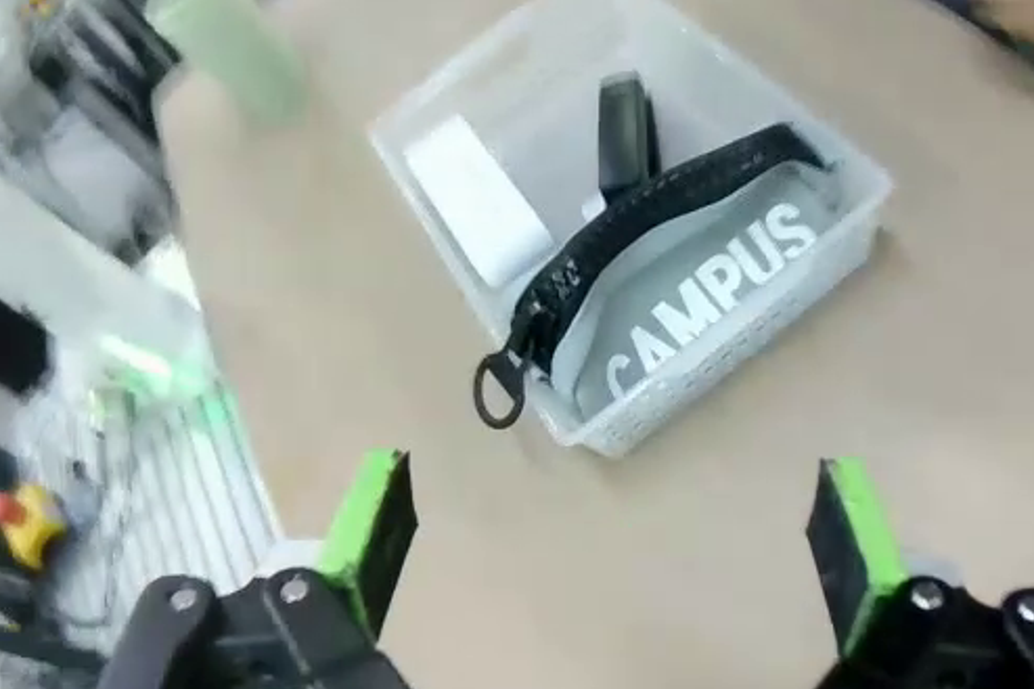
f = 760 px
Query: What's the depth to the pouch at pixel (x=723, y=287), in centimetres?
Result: about 40.5 cm
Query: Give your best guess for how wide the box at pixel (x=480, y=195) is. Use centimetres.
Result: about 4.7 cm
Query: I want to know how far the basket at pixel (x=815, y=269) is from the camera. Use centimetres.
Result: about 37.8 cm
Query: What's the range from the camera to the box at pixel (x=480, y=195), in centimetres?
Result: about 46.5 cm
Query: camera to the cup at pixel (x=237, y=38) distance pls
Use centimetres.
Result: about 65.4 cm
